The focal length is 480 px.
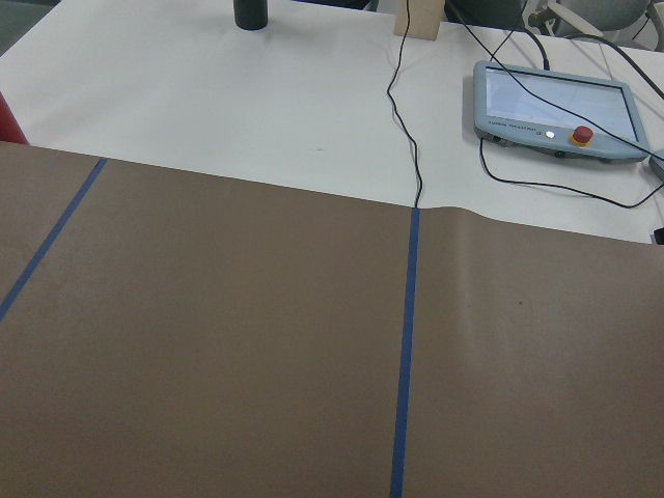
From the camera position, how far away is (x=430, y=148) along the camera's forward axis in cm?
81.9

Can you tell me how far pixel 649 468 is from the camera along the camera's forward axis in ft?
1.381

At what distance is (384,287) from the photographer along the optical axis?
0.517 m

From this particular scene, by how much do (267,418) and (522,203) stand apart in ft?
1.748

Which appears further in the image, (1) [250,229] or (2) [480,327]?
(1) [250,229]

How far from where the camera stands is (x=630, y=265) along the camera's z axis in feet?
1.827

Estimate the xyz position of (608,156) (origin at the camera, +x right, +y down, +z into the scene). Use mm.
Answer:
(456, -158, 796)

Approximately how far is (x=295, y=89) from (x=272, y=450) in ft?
2.215

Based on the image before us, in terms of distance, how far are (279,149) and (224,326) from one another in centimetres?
39.5

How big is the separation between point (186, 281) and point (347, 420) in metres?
0.218

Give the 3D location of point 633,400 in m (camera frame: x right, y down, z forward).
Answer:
(0.287, 0.142, 0.458)

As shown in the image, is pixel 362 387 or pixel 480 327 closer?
pixel 362 387

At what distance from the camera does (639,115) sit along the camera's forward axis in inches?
33.90

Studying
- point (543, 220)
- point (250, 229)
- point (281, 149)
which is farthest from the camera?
point (281, 149)

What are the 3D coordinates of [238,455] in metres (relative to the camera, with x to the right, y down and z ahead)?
(-0.080, 0.172, 0.406)

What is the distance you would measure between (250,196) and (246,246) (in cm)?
7.6

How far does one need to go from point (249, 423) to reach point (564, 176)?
653 mm

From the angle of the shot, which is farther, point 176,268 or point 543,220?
point 543,220

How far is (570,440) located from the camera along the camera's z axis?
0.431 meters

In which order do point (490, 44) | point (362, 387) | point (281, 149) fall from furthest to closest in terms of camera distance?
point (490, 44), point (281, 149), point (362, 387)

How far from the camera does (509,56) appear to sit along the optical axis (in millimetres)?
1013

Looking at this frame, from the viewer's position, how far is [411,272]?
532 millimetres

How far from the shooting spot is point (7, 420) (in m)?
0.411
